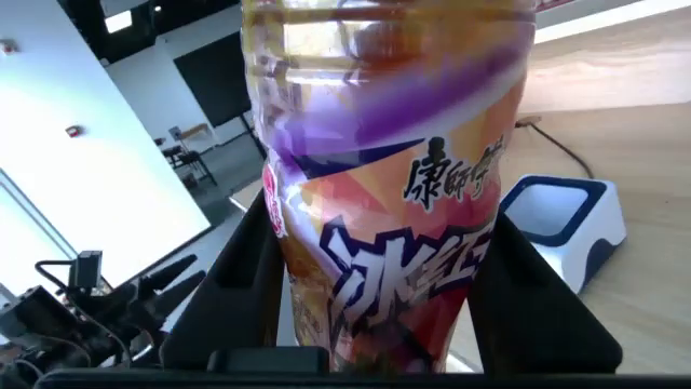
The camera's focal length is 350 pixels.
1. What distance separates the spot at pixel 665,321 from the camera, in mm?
Roughly 240 millimetres from the viewpoint.
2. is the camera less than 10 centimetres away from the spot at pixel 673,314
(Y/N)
N
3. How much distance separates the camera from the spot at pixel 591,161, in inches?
Maybe 17 inches.
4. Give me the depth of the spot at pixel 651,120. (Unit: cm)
It's roughly 44 centimetres from the lens.
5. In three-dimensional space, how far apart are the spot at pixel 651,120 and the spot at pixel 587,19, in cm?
The distance is about 15 centimetres.
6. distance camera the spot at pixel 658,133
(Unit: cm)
That's 41 centimetres.
